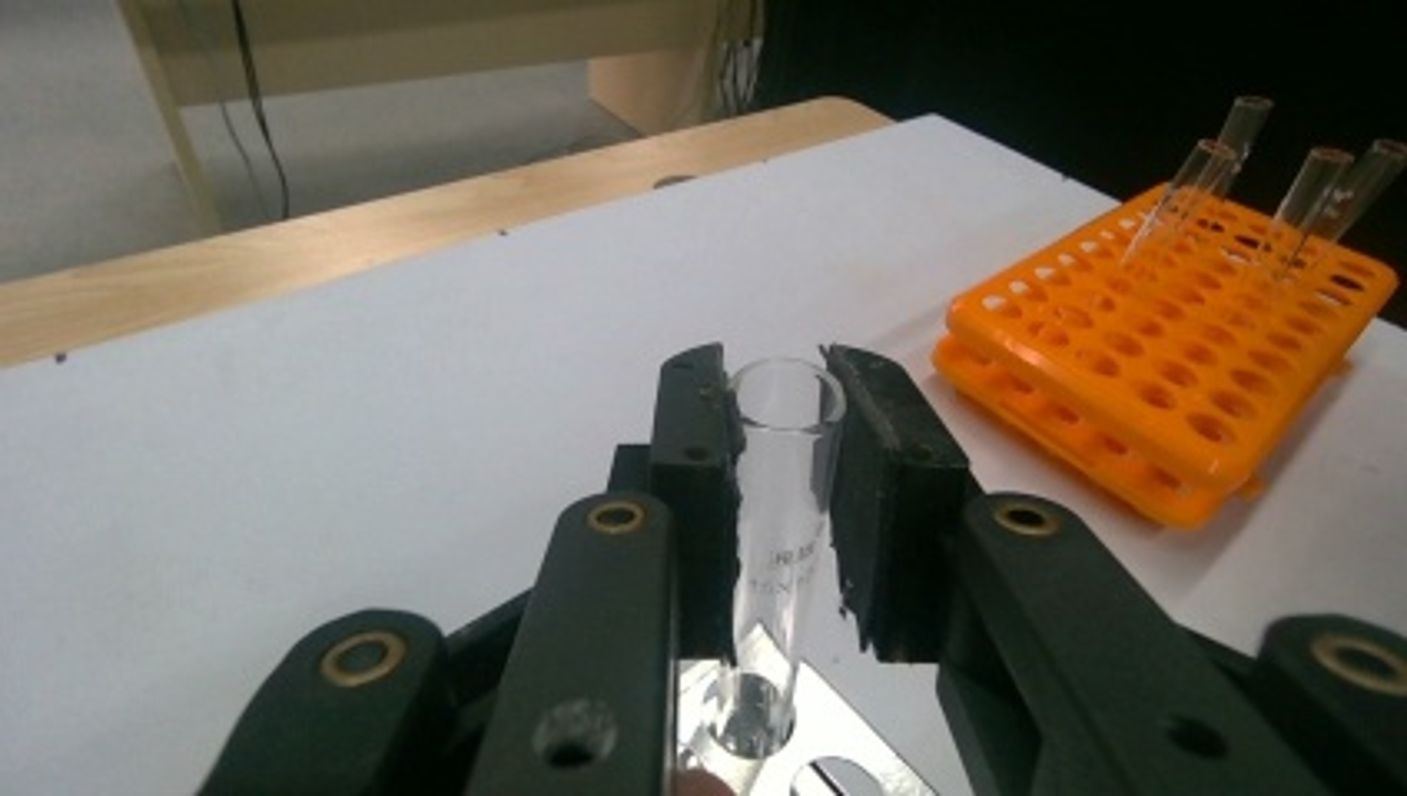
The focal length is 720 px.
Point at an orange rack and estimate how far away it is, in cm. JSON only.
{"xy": [1156, 366], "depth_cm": 29.1}
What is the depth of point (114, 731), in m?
0.194
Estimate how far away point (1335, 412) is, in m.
0.355
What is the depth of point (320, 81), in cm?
135.0
